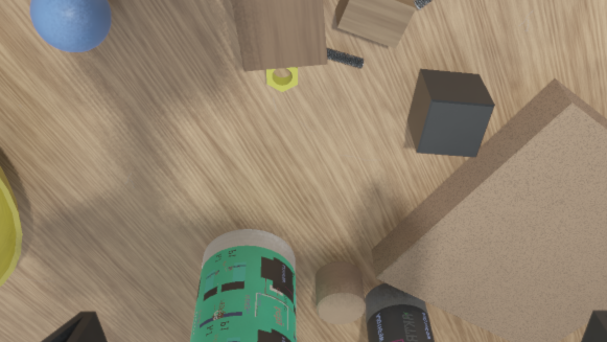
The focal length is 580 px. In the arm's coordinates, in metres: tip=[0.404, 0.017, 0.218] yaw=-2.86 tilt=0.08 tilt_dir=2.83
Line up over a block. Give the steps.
Block: pixel (375, 18)
Where the gripper would land: (314, 0)
Error right in the picture ≈ 0.030 m
Error up in the picture ≈ -0.023 m
Picture right, in the arm's axes = (cos(yaw), sin(yaw)) = (cos(-2.86), sin(-2.86)) = (-0.961, -0.278)
Picture up, in the arm's axes = (-sin(yaw), cos(yaw)) = (0.278, -0.961)
Move = error right × picture right + error up × picture up = 0.030 × (-0.961, -0.278) + (-0.023) × (0.278, -0.961) = (-0.035, 0.014) m
New position = tip + move = (0.404, 0.017) + (-0.035, 0.014) = (0.369, 0.031) m
Length of the move = √((-0.035)² + 0.014²) = 0.038 m
Lined up to begin with (within 0.02 m)? 0.038 ≥ 0.02, so no
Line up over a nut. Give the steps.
Nut: pixel (282, 82)
Where the gripper would land: (314, 0)
Error right in the picture ≈ -0.017 m
Error up in the picture ≈ -0.063 m
Picture right, in the arm's axes = (cos(yaw), sin(yaw)) = (cos(-2.86), sin(-2.86)) = (-0.961, -0.278)
Picture up, in the arm's axes = (-sin(yaw), cos(yaw)) = (0.278, -0.961)
Move = error right × picture right + error up × picture up = -0.017 × (-0.961, -0.278) + (-0.063) × (0.278, -0.961) = (-0.001, 0.065) m
New position = tip + move = (0.404, 0.017) + (-0.001, 0.065) = (0.403, 0.082) m
Length of the move = √((-0.001)² + 0.065²) = 0.065 m
Lined up to begin with (within 0.02 m)? 0.065 ≥ 0.02, so no
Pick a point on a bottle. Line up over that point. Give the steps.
Bottle: pixel (244, 308)
Where the gripper would land: (314, 0)
Error right in the picture ≈ -0.046 m
Error up in the picture ≈ -0.173 m
Picture right, in the arm's axes = (cos(yaw), sin(yaw)) = (cos(-2.86), sin(-2.86)) = (-0.961, -0.278)
Picture up, in the arm's axes = (-sin(yaw), cos(yaw)) = (0.278, -0.961)
Move = error right × picture right + error up × picture up = -0.046 × (-0.961, -0.278) + (-0.173) × (0.278, -0.961) = (-0.004, 0.179) m
New position = tip + move = (0.404, 0.017) + (-0.004, 0.179) = (0.400, 0.196) m
Length of the move = √((-0.004)² + 0.179²) = 0.179 m
Lined up to begin with (within 0.02 m)? 0.179 ≥ 0.02, so no
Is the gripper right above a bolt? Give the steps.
Bolt: pixel (345, 59)
Where the gripper would land: (314, 0)
Error right in the picture ≈ 0.016 m
Error up in the picture ≈ -0.049 m
Picture right, in the arm's axes = (cos(yaw), sin(yaw)) = (cos(-2.86), sin(-2.86)) = (-0.961, -0.278)
Picture up, in the arm's axes = (-sin(yaw), cos(yaw)) = (0.278, -0.961)
Move = error right × picture right + error up × picture up = 0.016 × (-0.961, -0.278) + (-0.049) × (0.278, -0.961) = (-0.029, 0.043) m
New position = tip + move = (0.404, 0.017) + (-0.029, 0.043) = (0.375, 0.060) m
Length of the move = √((-0.029)² + 0.043²) = 0.052 m
Lined up (within 0.02 m)? 0.052 ≥ 0.02, so no
